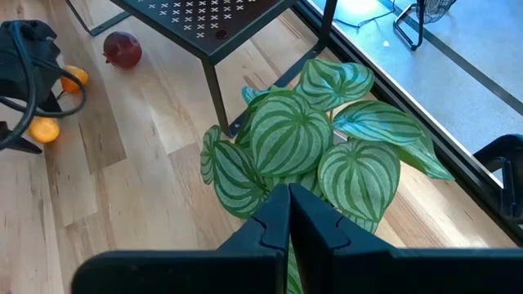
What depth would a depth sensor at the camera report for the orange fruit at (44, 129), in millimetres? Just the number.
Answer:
305
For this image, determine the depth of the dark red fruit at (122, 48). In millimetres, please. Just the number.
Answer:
365
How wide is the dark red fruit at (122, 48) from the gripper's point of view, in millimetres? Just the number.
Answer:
49
